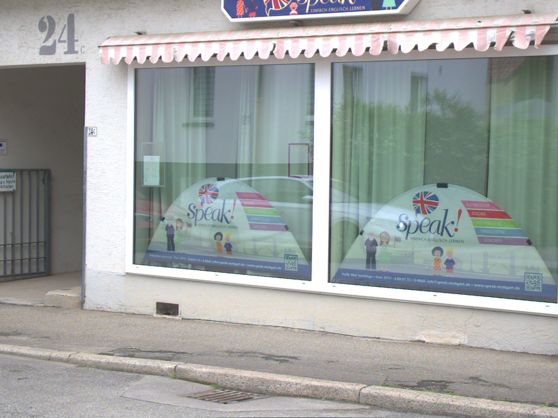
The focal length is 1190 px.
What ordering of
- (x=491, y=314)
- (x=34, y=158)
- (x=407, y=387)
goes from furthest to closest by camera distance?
(x=34, y=158) > (x=491, y=314) > (x=407, y=387)

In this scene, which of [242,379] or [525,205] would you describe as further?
[525,205]

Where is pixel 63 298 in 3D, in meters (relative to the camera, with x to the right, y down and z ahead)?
(-2.35, 0.97, 13.05)

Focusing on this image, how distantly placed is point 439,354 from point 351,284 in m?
1.10

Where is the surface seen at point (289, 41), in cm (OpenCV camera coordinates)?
(9, -151, 1086)

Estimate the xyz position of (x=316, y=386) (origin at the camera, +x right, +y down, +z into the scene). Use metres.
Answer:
(0.28, 1.32, 8.89)

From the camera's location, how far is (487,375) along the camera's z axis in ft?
30.8

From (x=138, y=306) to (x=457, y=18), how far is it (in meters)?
4.54

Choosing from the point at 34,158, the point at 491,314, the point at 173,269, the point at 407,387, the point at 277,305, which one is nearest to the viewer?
the point at 407,387

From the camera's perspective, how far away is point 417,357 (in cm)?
1014

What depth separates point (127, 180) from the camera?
1231 cm

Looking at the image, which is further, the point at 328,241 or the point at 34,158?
the point at 34,158

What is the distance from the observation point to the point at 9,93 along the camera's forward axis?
15.0 m

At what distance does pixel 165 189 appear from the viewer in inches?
479

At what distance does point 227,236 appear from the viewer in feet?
38.1

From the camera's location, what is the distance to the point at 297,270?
11237 mm

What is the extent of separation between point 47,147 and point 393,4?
6683 mm

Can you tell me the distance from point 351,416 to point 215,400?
3.71 ft

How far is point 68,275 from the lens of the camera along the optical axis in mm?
15905

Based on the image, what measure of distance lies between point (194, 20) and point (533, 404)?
5.38 meters

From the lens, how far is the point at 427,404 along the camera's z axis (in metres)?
8.27

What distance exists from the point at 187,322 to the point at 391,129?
291 centimetres

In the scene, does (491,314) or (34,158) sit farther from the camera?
(34,158)
